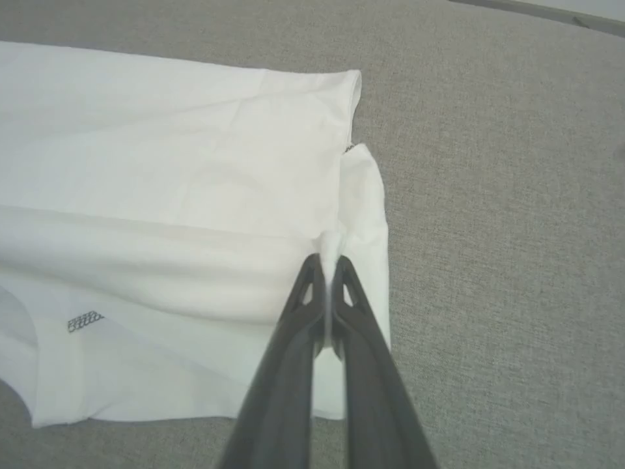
From this vantage point, how far off is pixel [444, 447] in centimeters? Approximately 13.8 cm.
What is the true 3D distance from the garment at [126, 149] to pixel [421, 216] in centimeters? They're about 17.8 cm apart.
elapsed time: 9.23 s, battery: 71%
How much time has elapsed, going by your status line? The elapsed time is 9.23 s.
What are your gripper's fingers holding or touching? A fold of white cloth
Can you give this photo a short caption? Robot gripper handling white fabric
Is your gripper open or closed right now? My gripper looks closed, with its fingertips pinched together.
